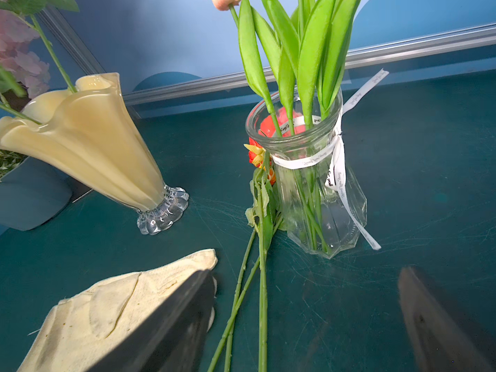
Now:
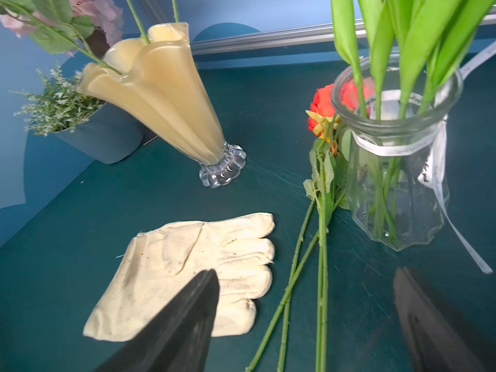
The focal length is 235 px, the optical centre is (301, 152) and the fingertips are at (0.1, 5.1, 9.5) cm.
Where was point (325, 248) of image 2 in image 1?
[264, 270]
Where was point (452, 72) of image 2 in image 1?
[335, 96]
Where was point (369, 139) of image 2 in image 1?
[281, 156]
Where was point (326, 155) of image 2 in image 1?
[263, 182]
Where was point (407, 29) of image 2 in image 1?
[297, 67]
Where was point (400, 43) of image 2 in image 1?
[297, 78]
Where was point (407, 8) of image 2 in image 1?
[295, 52]
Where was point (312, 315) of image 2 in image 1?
[254, 342]
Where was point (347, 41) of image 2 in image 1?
[257, 79]
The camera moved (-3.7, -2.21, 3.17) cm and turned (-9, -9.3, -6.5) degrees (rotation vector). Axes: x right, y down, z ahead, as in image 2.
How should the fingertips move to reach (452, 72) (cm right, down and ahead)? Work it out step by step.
Same point in image 1: (335, 96)
Lens distortion: small
With the camera's turn undone = (335, 96) rotated by (9, 9.3, 6.5) degrees = (387, 59)
Shift in x = 387 - 452 = -65 px
Pixels from centre = 387 - 301 = 86 px
Depth = (focal length · move right - pixels from centre · move ahead) / shift = (235 · (-3.7) - 86 · 3.17) / (-65) = (-869.5 - 272.62) / (-65) = -1142.12 / (-65) = 17.6 cm
Right of the camera ≈ 11.4 cm
Down from the camera ≈ -5.5 cm
Offset = (right, down, depth) - fingertips = (11.4, -5.5, 17.6) - (0.1, 5.1, 9.5) = (11.3, -10.6, 8.1) cm
Between the fingers? no
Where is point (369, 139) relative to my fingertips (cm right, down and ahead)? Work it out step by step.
Same point in image 1: (281, 156)
Lens distortion: small
With the camera's turn undone = (281, 156) rotated by (9, 9.3, 6.5) degrees = (321, 119)
Shift in x = 321 - 369 = -48 px
Pixels from centre = 321 - 301 = 20 px
Depth = (focal length · move right - pixels from centre · move ahead) / shift = (235 · (-3.7) - 20 · 3.17) / (-48) = (-869.5 - 63.4) / (-48) = -932.9 / (-48) = 19.4 cm
Right of the camera = (x - centre x) · depth / focal length = (369 - 301) · 19.4 / 235 = 5.6 cm
Down from the camera = (y - centre y) · depth / focal length = (139 - 152) · 19.4 / 235 = -1.1 cm
Offset = (right, down, depth) - fingertips = (5.6, -1.1, 19.4) - (0.1, 5.1, 9.5) = (5.5, -6.2, 9.9) cm
Between the fingers? no
